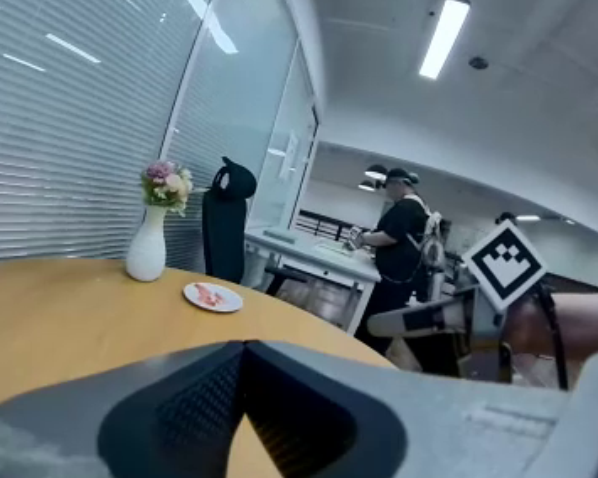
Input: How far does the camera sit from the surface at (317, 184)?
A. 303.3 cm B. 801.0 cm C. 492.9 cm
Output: C
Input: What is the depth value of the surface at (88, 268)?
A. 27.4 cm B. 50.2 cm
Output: B
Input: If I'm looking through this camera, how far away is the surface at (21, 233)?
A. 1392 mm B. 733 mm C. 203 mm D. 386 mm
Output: D
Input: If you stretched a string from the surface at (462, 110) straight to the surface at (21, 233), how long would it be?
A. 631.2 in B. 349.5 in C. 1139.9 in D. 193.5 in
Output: D
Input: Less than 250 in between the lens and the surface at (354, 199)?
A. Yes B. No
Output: A
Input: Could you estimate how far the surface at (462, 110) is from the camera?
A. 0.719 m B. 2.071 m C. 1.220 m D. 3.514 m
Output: D
